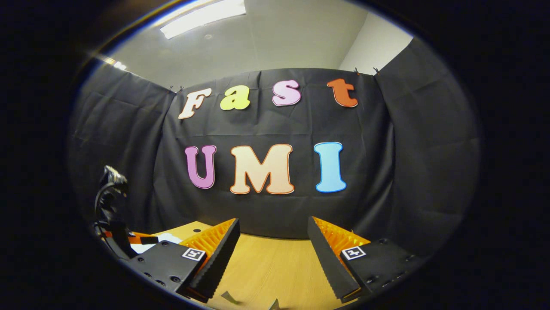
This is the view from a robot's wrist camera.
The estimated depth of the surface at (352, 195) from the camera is 67.4 cm.
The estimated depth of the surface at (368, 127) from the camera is 70.9 cm.
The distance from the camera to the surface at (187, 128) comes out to 89.3 cm.
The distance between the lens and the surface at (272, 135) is 80.7 cm.
